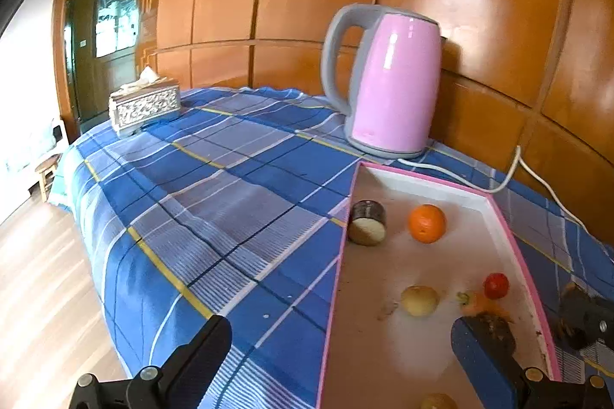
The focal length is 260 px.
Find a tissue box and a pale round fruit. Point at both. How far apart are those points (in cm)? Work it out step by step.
Tissue box: pixel (144, 106), depth ≈ 38.5 cm
Pale round fruit: pixel (420, 301), depth ≈ 18.5 cm
Offset in the image plane ≈ 57.2 cm
Depth offset = 38.5 - 18.5 = 20.0 cm
Distance = sqrt(offset in the image plane^2 + depth offset^2) = sqrt(57.2^2 + 20.0^2) = 60.6 cm
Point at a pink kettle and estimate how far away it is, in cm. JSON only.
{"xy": [394, 82], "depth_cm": 32.0}
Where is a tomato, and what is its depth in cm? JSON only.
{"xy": [496, 286], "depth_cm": 20.6}
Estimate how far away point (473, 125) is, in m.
0.455
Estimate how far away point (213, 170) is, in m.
0.318
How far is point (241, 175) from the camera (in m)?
0.315
